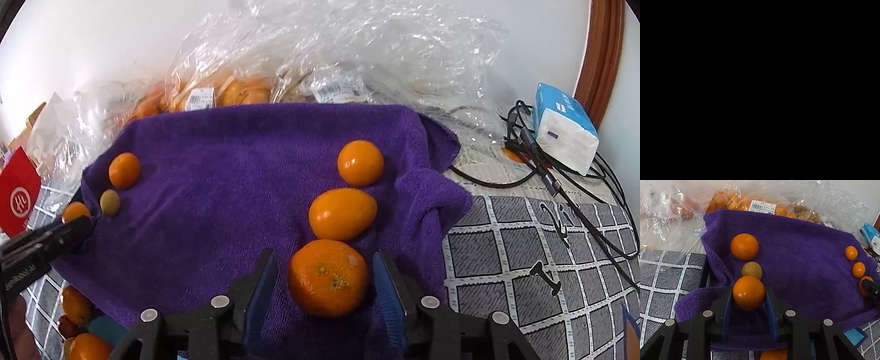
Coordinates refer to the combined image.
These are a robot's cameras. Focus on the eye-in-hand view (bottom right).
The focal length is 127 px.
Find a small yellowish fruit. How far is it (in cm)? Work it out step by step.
Pixel: (751, 270)
Endpoints: (742, 267), (762, 272)
Size in pixels = sqrt((762 - 742)^2 + (272 - 267)^2) = 21 px
Real size: about 2.4 cm
Distance = focal length * real size / size in pixels = 127 * 2.4 / 21 = 14.5 cm
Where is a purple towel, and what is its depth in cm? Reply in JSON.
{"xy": [802, 246], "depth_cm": 22.5}
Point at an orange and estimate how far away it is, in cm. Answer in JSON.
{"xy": [748, 292], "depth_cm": 10.0}
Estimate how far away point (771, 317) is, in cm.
8.2
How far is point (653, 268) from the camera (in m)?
0.14
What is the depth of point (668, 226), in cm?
17.9
